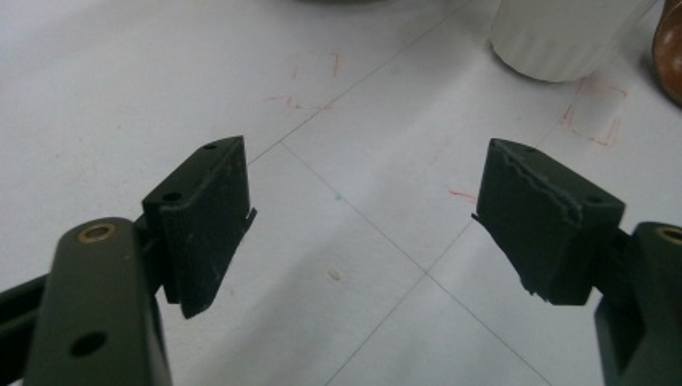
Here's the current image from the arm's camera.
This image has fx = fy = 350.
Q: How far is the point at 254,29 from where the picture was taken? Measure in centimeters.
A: 21.3 cm
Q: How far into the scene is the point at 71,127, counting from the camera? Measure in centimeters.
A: 17.4 cm
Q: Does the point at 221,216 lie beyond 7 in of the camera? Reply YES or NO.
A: NO
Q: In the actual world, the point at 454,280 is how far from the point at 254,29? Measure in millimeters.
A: 182 mm
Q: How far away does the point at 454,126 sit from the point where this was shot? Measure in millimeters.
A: 180 mm
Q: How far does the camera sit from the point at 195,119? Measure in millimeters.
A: 178 mm
